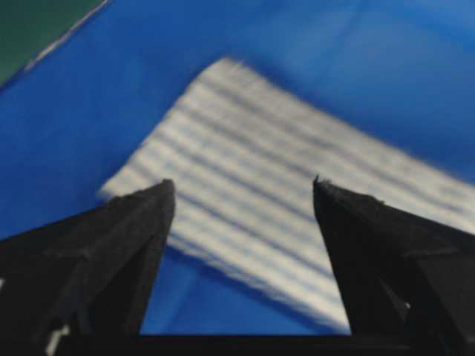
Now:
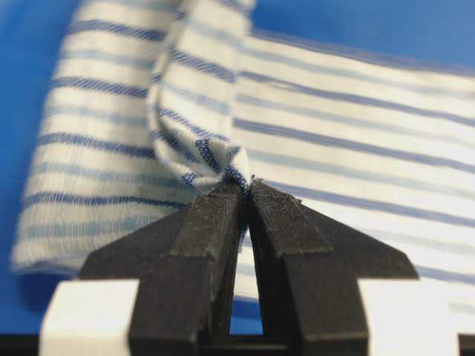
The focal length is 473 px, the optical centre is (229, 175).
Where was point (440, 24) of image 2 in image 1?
out of view
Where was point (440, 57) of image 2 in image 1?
out of view
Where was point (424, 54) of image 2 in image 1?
out of view
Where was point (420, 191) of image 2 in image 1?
out of view
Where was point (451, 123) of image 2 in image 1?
out of view
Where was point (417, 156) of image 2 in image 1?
out of view
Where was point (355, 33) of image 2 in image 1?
out of view
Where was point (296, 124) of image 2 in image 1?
out of view
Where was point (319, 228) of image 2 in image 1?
on the gripper
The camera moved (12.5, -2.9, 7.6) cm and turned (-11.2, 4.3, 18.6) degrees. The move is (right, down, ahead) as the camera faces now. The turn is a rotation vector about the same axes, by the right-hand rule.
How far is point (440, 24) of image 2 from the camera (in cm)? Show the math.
Match in image 1: out of view, so can't triangulate
Depth by eye: about 26.0 cm
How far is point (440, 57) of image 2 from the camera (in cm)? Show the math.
Match in image 1: out of view, so can't triangulate
Depth by eye: about 25.0 cm
